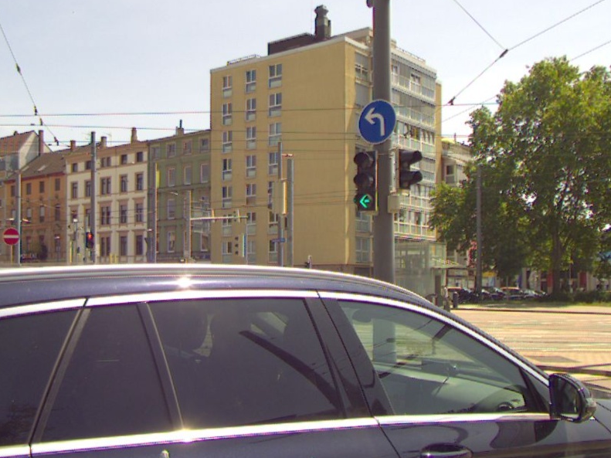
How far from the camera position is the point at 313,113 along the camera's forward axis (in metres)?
71.6

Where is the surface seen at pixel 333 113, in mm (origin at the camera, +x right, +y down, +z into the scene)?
(2179, -9878, 70540)

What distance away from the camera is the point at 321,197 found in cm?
7073

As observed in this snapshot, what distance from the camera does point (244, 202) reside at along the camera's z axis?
7539 centimetres

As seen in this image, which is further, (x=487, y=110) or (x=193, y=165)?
(x=193, y=165)

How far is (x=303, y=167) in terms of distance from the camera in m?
71.9

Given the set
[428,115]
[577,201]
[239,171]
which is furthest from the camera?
[428,115]

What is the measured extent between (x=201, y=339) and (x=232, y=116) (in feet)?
245

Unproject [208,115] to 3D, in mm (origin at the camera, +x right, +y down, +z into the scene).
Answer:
(-10041, -11224, 78454)

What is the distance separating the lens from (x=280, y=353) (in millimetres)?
4087

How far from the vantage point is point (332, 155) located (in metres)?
70.3

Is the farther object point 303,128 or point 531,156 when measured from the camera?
point 531,156

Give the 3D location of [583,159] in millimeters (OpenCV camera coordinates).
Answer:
(21364, -5131, 65433)

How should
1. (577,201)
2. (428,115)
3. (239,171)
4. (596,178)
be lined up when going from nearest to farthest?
1. (596,178)
2. (577,201)
3. (239,171)
4. (428,115)

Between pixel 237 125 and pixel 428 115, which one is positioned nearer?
pixel 237 125

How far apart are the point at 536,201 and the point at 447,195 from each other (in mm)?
7444

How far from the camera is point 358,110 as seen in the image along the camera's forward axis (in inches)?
443

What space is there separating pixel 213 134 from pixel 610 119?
35.2 m

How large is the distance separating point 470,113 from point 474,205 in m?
12.1

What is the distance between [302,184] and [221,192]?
9752mm

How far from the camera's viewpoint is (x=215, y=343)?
3249mm

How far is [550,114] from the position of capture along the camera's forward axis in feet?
203

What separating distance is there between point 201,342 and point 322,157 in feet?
223
